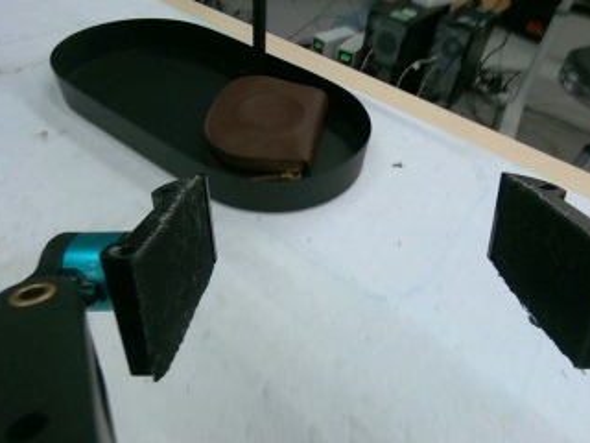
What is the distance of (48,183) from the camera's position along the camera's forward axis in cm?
28.4

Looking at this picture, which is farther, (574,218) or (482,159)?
(482,159)

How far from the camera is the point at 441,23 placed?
58.87 inches

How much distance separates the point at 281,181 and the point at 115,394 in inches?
5.70

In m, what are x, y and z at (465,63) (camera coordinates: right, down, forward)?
(0.680, -0.628, 1.549)

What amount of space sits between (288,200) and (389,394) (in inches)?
5.28

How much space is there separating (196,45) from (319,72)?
13.8 centimetres

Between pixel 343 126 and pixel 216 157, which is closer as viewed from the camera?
pixel 216 157

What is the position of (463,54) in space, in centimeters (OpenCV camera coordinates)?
(64.6, -63.9, 148.7)

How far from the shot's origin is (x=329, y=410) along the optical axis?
188 mm

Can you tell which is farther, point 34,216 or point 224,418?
point 34,216

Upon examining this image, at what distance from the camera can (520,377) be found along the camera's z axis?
0.202m

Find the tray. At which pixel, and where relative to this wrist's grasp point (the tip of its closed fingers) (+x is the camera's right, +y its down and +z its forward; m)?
(115,91), offset (-0.178, -0.124, 0.260)

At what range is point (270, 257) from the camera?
0.249 meters

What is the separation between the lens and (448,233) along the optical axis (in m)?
0.272

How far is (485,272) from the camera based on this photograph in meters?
0.251

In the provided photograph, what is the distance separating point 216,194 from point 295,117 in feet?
0.286

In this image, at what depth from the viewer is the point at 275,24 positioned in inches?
80.44
